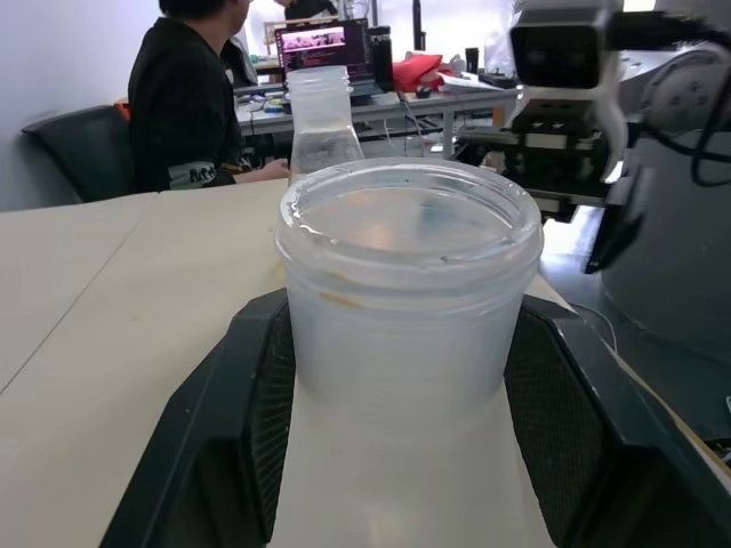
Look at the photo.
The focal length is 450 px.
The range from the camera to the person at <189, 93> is 85.7 cm.
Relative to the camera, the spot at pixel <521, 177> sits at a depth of 21.8 cm.
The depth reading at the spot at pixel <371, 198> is 9.7 cm.
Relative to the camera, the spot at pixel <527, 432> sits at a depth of 8.0 cm.
